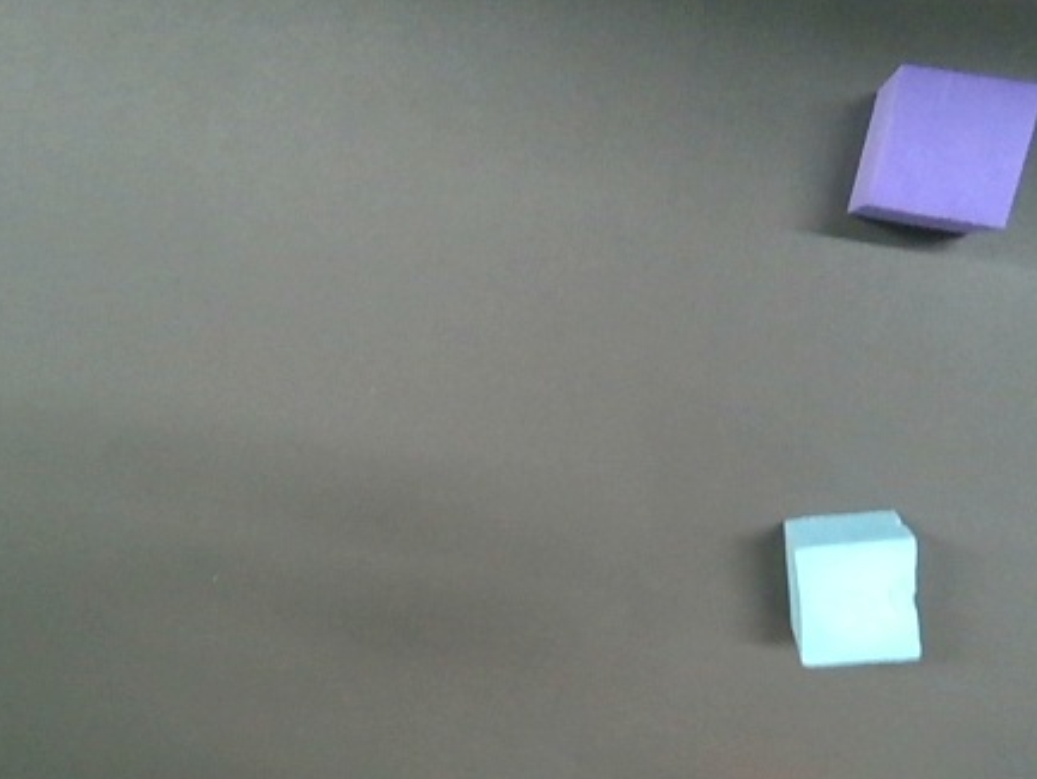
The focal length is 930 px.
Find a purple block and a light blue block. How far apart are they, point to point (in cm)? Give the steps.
Purple block: pixel (947, 142), depth ≈ 40.7 cm
Light blue block: pixel (851, 562), depth ≈ 45.5 cm
Difference across the image ≈ 19.0 cm
Depth difference = 45.5 - 40.7 = 4.8 cm
Straight-line distance = √(difference across the image² + depth difference²) = √(19.0² + 4.8²) = 19.6 cm
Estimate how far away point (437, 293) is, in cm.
51.7
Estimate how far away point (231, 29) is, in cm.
50.4
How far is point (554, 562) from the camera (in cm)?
54.2
